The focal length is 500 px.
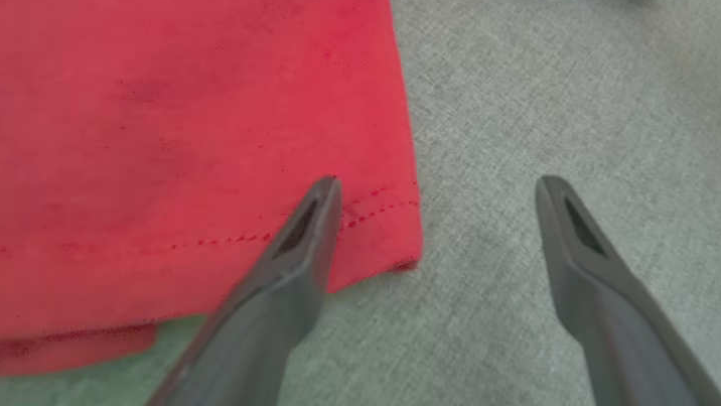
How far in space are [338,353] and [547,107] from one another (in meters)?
0.099

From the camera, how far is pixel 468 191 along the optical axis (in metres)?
0.136

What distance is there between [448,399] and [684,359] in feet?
0.198

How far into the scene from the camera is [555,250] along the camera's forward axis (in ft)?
0.303

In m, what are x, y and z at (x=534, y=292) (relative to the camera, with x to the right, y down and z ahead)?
(0.045, 0.023, 0.127)

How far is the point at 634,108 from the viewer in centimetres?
15.7

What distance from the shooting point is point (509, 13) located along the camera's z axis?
16.8 cm

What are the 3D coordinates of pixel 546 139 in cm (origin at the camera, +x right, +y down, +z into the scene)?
(5.8, -2.0, 14.8)

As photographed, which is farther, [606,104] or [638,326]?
[606,104]

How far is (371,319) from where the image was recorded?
11.9 centimetres

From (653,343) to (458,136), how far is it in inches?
3.44

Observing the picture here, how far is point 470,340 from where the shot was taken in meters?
0.120

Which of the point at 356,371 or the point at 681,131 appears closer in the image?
the point at 356,371

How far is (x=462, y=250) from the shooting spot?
12.9cm

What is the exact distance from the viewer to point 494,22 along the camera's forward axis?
16.5 centimetres

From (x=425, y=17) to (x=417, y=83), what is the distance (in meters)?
0.027

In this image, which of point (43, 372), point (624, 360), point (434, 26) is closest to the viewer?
point (624, 360)

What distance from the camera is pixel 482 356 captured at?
11.9 cm

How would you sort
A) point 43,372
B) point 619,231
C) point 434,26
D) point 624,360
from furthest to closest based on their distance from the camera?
point 434,26 > point 619,231 > point 43,372 > point 624,360

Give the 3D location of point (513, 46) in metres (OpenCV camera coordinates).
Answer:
(0.053, -0.054, 0.162)

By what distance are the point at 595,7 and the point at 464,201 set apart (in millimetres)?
108

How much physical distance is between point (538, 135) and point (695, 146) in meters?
0.059
